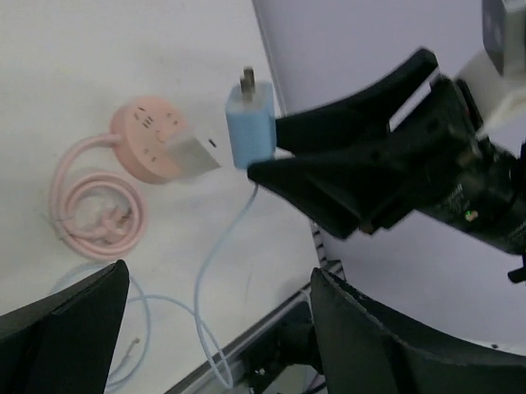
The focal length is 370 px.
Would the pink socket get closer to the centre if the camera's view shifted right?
no
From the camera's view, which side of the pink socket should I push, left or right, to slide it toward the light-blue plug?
left
